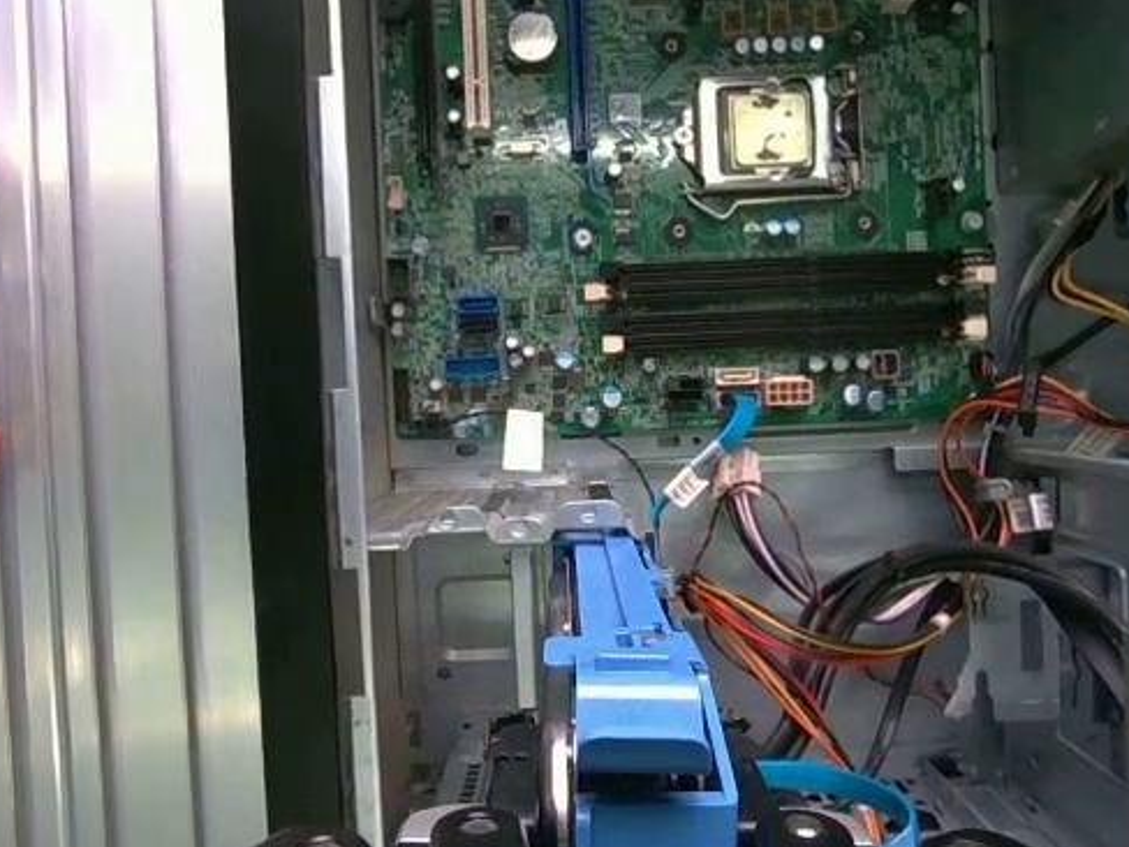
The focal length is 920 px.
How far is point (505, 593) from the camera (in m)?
0.393
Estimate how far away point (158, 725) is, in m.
0.397
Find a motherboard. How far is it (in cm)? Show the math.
Position in the image: (683, 126)
Edges: (381, 143), (982, 130)
Size in pixels = √((982 - 381)² + (143 - 130)²) = 601 px
Real size ≈ 24.5 cm
Distance from the camera = focal length × real size / size in pixels = 920 × 24.5 / 601 = 37.5 cm
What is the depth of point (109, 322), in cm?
39.4
